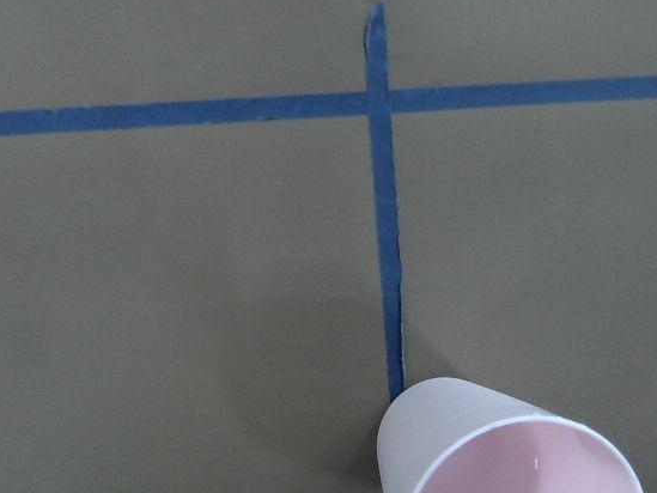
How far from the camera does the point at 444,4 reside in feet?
0.74

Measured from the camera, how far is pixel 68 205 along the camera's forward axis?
8.47 inches

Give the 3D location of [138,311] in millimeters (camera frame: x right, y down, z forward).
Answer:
(-75, 26, 219)

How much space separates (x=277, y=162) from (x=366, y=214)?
0.137ft

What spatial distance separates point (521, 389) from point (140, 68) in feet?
0.66

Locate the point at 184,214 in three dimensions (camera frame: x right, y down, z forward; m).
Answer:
(-0.057, -0.012, 0.219)

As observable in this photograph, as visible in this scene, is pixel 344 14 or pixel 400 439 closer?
pixel 400 439

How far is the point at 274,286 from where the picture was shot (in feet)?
0.73

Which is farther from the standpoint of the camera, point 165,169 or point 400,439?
point 165,169

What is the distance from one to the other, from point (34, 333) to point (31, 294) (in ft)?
0.05

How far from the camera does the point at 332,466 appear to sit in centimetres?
22.8

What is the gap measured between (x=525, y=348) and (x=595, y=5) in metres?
0.15

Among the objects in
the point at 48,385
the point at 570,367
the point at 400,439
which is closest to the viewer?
the point at 400,439

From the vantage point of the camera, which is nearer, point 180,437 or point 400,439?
point 400,439

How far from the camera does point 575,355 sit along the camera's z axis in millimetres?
237

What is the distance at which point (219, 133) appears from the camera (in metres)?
0.22

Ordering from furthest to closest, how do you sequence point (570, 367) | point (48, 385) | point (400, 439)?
1. point (570, 367)
2. point (48, 385)
3. point (400, 439)

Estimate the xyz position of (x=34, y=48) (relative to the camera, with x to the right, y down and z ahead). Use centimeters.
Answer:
(-11.2, -7.5, 21.2)

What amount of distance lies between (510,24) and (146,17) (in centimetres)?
14.5

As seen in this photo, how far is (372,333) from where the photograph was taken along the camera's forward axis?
22.9cm

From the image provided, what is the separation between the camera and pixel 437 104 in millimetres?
228

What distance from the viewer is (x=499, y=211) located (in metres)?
0.23

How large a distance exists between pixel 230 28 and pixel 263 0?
1.7 centimetres
